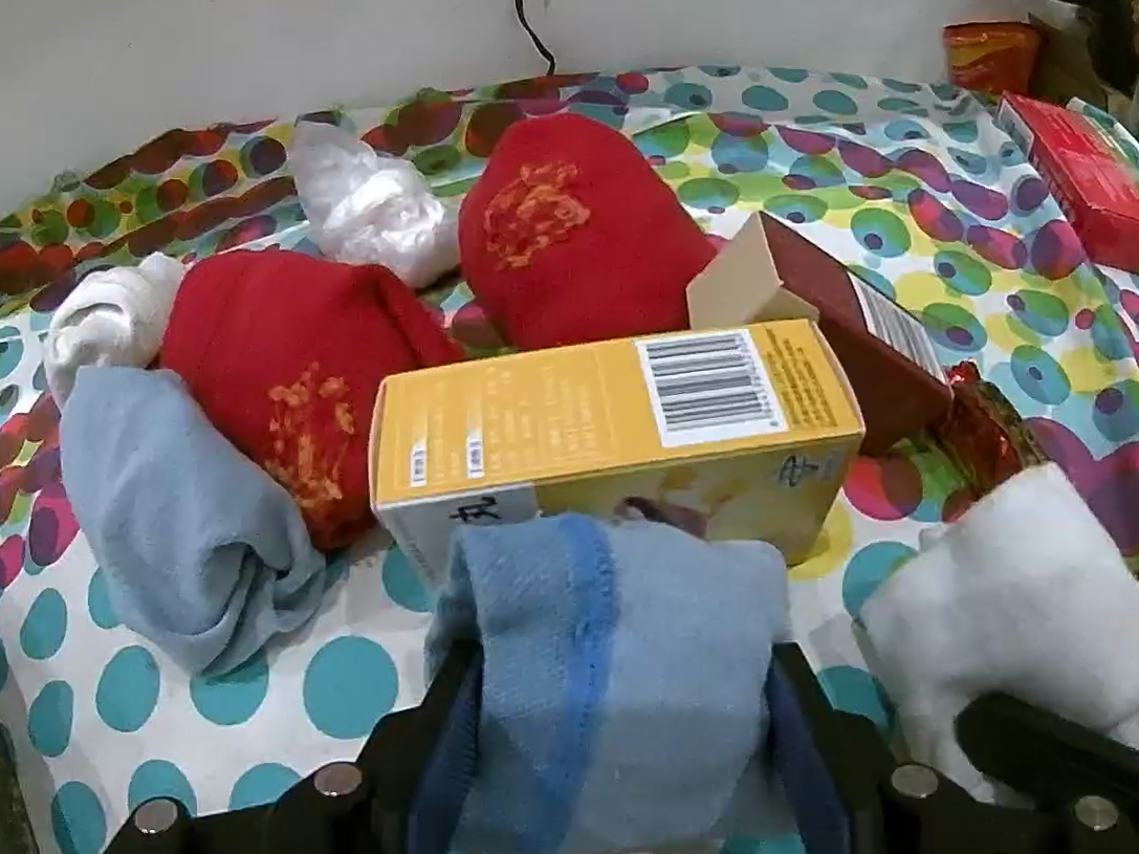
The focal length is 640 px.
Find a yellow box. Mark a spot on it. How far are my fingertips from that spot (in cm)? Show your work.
Where the fingertips would meet: pixel (621, 648), depth ≈ 13.1 cm
Yellow box: pixel (735, 433), depth ≈ 10.7 cm
Ahead = object depth - fingertip depth = 10.7 - 13.1 = -2.4 cm
Right of the fingertips ≈ 1.9 cm
Down from the fingertips ≈ -4.3 cm
Total distance = √(ahead² + right² + down²) = √((-2.4)² + 1.9² + (-4.3)²) = 5.3 cm
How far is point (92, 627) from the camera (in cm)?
13.6
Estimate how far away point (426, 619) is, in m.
0.14
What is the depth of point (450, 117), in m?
0.25
